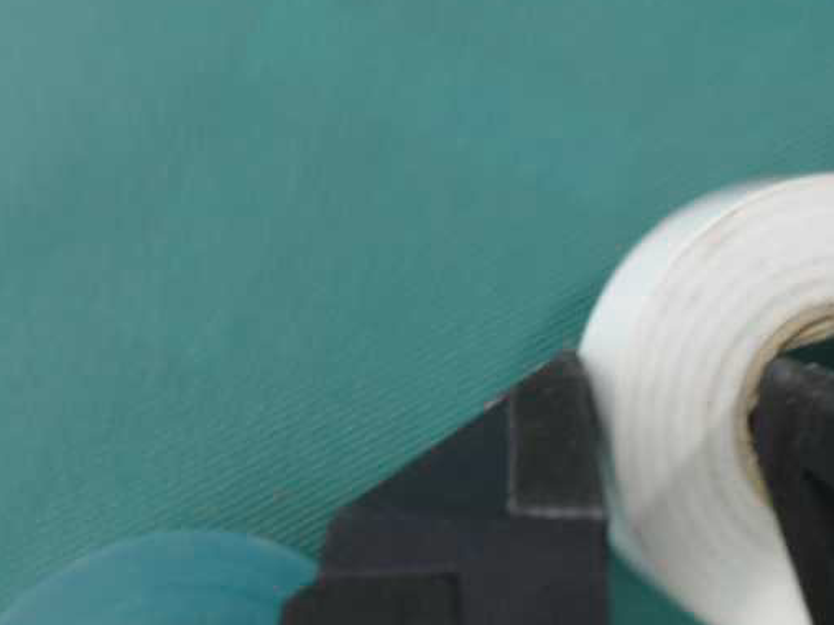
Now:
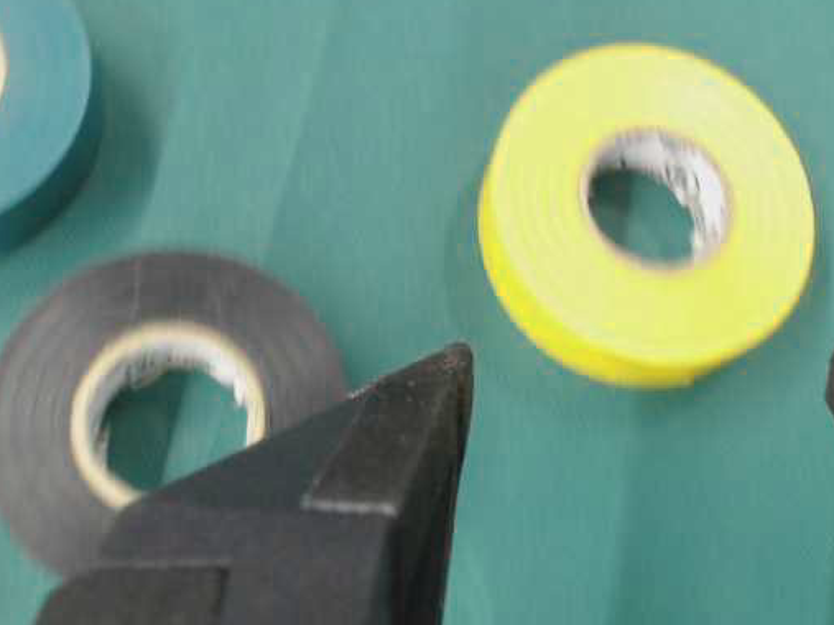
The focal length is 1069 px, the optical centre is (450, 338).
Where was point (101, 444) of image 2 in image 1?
out of view
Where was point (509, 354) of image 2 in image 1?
out of view
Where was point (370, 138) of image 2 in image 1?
out of view
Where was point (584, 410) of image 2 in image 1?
out of view
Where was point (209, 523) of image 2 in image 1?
on the gripper
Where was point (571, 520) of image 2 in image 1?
out of view
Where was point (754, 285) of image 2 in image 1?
out of view
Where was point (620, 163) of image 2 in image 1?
out of view
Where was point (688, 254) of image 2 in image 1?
out of view
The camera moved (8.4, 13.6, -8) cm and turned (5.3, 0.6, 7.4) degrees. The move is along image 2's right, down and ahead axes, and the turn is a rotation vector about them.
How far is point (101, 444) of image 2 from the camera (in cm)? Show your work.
Match in image 1: out of view, so can't triangulate
Depth by eye ≈ 21.5 cm
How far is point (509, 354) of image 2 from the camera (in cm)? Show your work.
Match in image 1: out of view, so can't triangulate
Depth by eye ≈ 24.5 cm
